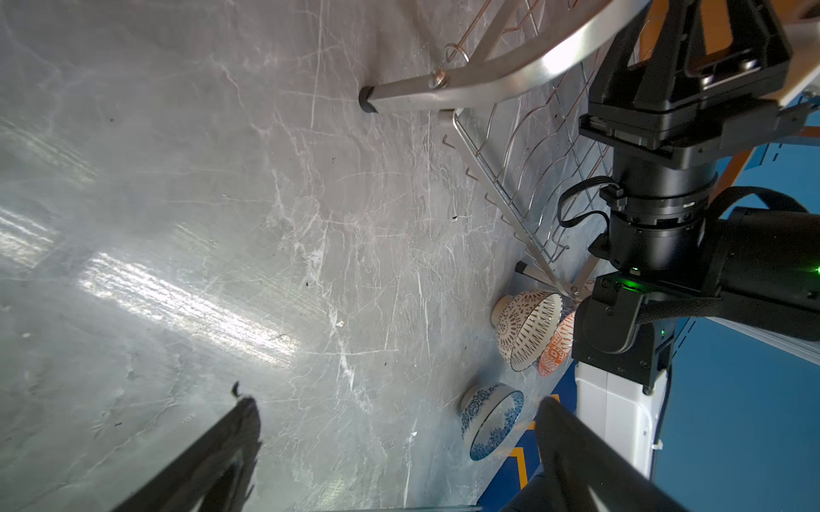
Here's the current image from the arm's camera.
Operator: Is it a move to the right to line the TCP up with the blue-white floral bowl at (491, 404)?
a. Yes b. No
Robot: a
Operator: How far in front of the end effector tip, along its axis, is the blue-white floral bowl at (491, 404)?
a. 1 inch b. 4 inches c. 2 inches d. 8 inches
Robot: d
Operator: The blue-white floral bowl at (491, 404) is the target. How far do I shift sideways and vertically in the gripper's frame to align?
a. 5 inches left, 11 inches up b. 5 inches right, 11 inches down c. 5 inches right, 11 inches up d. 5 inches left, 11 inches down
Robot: b
